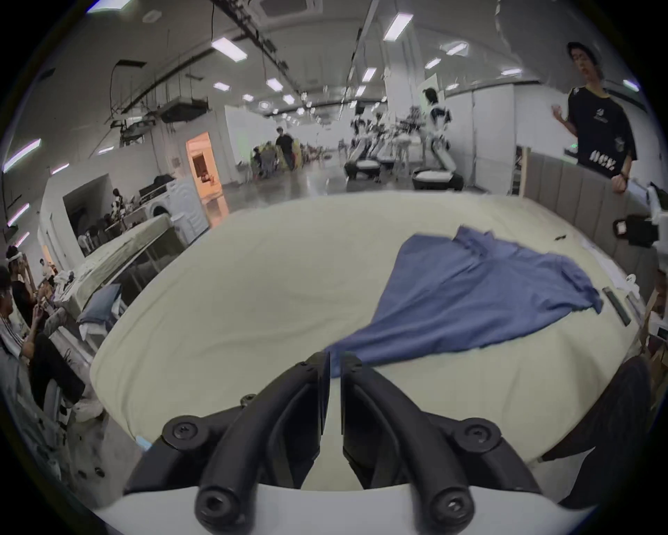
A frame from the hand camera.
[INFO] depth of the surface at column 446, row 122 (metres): 1.77
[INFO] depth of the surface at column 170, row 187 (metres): 1.64
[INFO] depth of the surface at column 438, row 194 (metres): 0.94
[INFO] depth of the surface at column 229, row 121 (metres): 4.84
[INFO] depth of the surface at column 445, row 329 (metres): 0.27
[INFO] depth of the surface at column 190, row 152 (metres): 5.19
